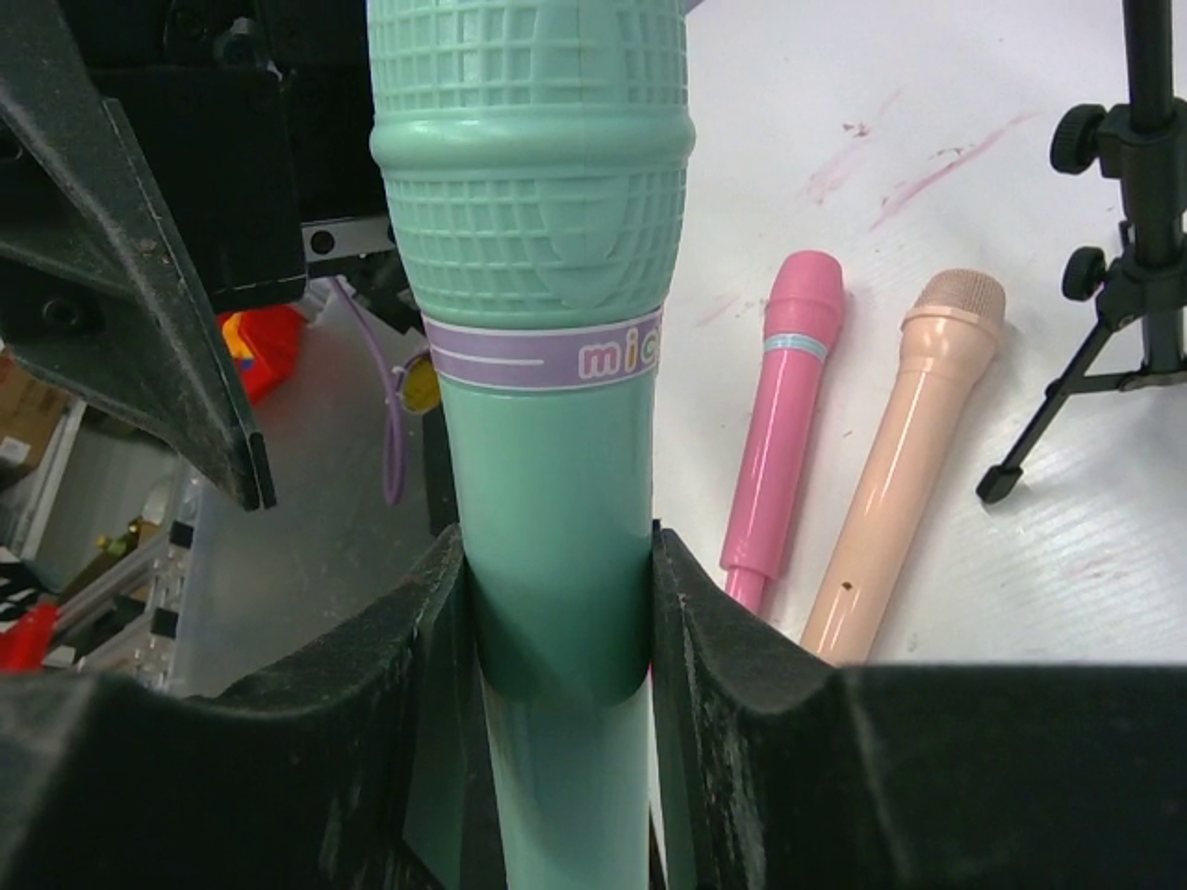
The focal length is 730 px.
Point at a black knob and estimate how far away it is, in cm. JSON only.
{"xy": [1072, 143], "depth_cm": 23.7}
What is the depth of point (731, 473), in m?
0.455
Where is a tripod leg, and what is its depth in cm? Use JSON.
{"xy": [1004, 477], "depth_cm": 34.2}
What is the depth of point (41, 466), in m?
2.033
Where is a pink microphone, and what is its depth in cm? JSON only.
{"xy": [805, 310], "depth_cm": 42.7}
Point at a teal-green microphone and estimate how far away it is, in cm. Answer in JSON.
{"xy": [533, 138], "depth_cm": 8.2}
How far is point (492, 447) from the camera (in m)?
0.103
